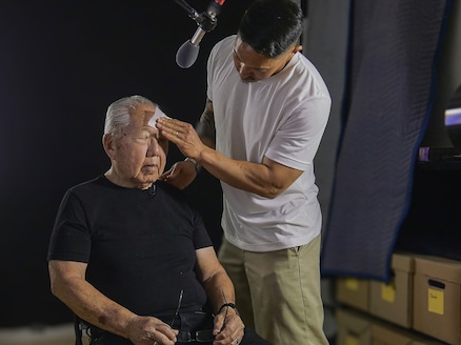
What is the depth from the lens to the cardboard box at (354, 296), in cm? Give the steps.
Edges: (335, 294), (369, 294)
Actual span parallel to the image plane ≈ 15.7 cm
Apparent span = 369 − 335 = 34 px
Focal length ≈ 610 px
Distance from the camera = focal length × actual span / apparent span = 610 × 15.7 / 34 = 281.7 cm
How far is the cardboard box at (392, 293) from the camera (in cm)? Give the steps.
Edges: (394, 253), (392, 323)
Actual span parallel to the image plane ≈ 29.1 cm
Apparent span = √((394 − 392)² + (323 − 253)²) = 70 px
Distance from the camera = focal length × actual span / apparent span = 610 × 29.1 / 70 = 253.6 cm
